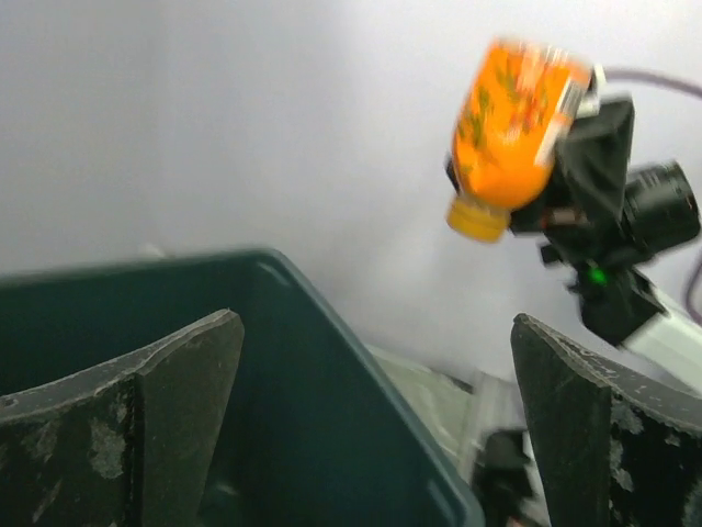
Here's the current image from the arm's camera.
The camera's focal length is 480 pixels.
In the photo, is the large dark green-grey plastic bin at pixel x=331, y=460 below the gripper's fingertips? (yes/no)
Yes.

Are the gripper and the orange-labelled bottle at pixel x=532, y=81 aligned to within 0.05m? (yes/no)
No.

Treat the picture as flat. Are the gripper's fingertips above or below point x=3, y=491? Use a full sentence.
In the picture, the gripper's fingertips are above point x=3, y=491.

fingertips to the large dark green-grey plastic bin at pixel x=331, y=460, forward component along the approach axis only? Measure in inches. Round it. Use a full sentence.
Ignoring sideways offset, the large dark green-grey plastic bin at pixel x=331, y=460 is ahead of the fingertips along the tool axis by 2in.

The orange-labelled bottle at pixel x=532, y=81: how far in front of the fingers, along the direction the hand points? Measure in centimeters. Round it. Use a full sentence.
The fingertips would draw level with the orange-labelled bottle at pixel x=532, y=81 after a forward move of 17cm.

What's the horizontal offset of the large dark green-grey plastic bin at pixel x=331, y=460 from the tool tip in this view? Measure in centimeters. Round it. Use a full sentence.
The side-to-side move that centers the gripper on the large dark green-grey plastic bin at pixel x=331, y=460 is 5cm left.

